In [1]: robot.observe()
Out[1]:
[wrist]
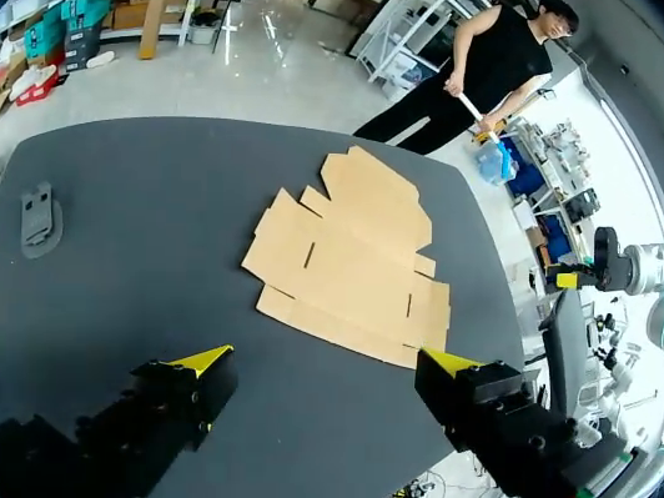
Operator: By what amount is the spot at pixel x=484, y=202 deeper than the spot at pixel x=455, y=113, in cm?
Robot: approx. 168.8 cm
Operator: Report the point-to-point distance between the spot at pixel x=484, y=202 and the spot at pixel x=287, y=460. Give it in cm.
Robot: approx. 317.7 cm
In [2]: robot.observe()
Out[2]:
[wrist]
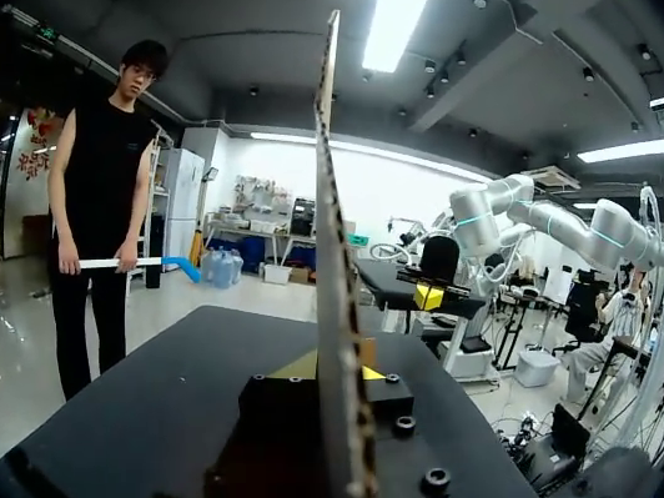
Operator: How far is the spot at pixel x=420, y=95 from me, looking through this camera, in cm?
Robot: approx. 357.8 cm
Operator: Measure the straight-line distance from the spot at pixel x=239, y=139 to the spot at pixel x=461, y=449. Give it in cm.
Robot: approx. 544.6 cm
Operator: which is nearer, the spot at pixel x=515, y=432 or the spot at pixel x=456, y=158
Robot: the spot at pixel x=515, y=432
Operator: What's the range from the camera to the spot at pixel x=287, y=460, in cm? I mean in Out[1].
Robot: approx. 24.1 cm
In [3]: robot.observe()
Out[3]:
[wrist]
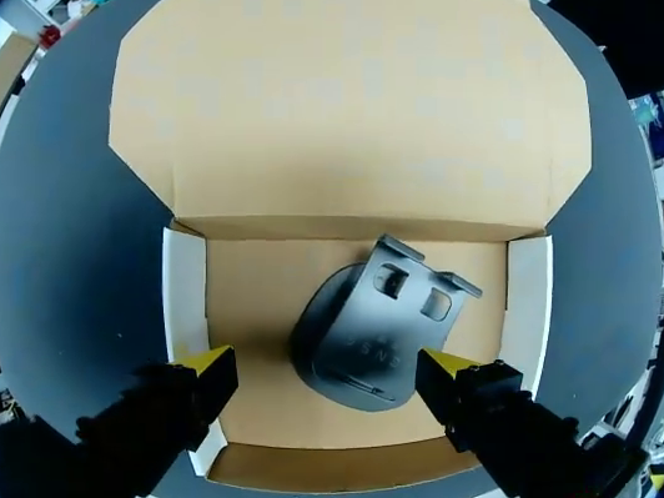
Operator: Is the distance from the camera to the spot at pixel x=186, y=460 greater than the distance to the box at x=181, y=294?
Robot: yes
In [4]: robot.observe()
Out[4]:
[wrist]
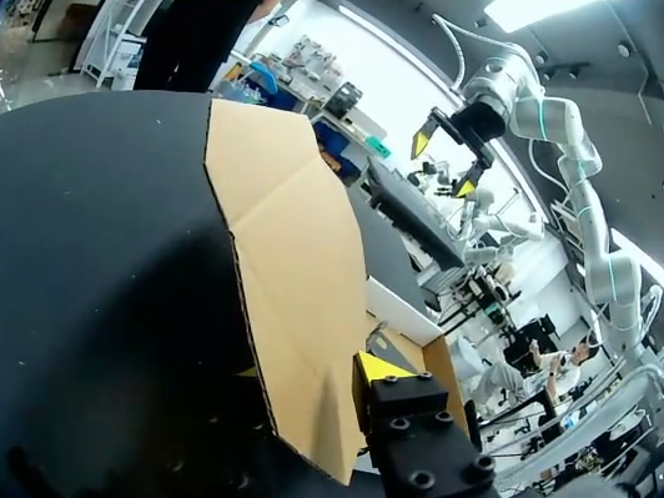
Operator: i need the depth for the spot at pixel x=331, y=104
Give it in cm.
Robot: approx. 392.5 cm
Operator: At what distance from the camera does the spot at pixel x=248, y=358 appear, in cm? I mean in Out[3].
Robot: approx. 13.6 cm
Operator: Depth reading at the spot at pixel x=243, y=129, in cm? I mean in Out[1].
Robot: approx. 40.8 cm
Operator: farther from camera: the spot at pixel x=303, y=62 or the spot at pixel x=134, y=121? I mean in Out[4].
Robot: the spot at pixel x=303, y=62
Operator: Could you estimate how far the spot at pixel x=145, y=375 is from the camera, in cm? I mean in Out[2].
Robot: approx. 33.4 cm
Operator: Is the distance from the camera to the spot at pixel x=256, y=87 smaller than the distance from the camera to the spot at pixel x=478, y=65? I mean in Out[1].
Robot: no
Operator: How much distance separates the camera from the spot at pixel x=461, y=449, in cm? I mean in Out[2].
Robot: approx. 27.5 cm
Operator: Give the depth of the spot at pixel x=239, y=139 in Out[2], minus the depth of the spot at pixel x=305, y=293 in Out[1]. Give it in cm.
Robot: 433.0 cm
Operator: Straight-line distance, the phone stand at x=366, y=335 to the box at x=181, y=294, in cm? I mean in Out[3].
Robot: approx. 8.9 cm
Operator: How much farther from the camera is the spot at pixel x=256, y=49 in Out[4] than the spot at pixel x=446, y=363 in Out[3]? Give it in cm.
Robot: 334.8 cm
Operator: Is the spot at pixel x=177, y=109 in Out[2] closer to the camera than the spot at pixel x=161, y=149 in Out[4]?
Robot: no
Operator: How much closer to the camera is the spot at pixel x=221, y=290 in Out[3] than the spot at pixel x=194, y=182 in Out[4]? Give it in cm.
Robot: 12.4 cm
